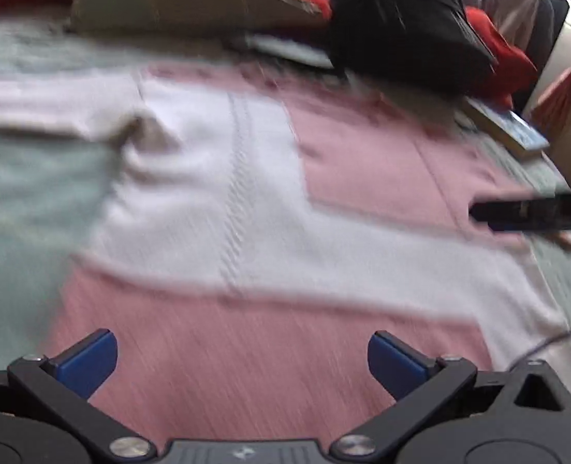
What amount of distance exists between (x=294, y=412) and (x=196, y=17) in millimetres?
612

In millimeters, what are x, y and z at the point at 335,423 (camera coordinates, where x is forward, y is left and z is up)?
(190, -29, -103)

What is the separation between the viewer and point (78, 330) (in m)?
0.175

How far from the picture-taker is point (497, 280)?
0.332 m

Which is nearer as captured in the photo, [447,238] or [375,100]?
[447,238]

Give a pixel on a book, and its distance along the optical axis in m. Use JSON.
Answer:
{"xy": [507, 127], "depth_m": 0.742}

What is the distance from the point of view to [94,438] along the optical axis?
0.058 metres

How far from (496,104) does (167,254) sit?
3.244ft

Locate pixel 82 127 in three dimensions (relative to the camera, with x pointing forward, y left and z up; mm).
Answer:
(303, 180, 96)

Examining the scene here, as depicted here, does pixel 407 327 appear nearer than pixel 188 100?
Yes

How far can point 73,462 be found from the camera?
49 millimetres

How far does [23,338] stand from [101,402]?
0.058m

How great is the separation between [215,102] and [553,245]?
0.485 meters

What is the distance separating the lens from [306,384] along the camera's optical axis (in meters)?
0.201

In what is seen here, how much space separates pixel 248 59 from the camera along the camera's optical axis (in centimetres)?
56.4

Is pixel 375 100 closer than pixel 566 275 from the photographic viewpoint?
No

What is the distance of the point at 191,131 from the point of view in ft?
1.131

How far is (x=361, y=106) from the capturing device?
1.725 ft
